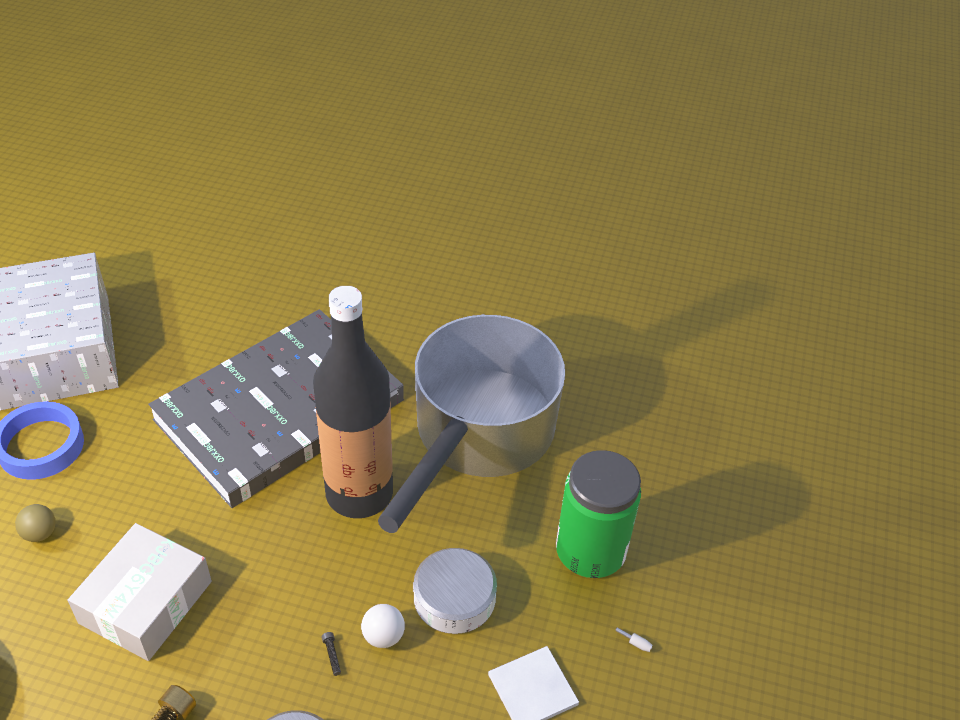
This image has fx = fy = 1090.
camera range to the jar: 1080 mm.
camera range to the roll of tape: 1211 mm.
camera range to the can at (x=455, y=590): 1108 mm.
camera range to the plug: 1105 mm.
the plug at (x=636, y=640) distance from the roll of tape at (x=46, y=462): 668 mm.
